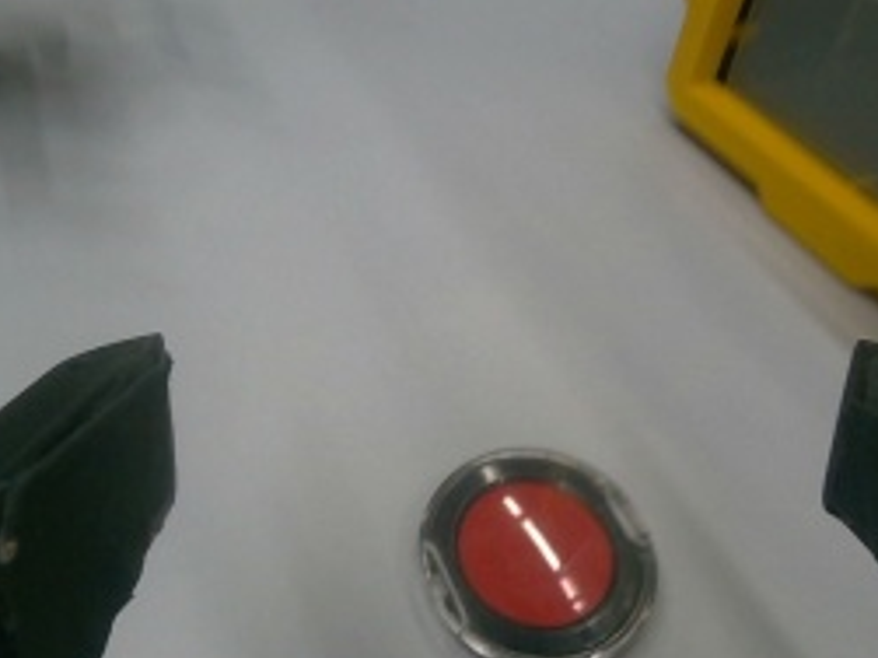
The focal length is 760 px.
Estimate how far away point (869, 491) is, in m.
0.077
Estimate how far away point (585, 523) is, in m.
0.203
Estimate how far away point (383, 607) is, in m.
0.192
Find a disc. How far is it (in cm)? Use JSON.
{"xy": [536, 558], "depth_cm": 19.6}
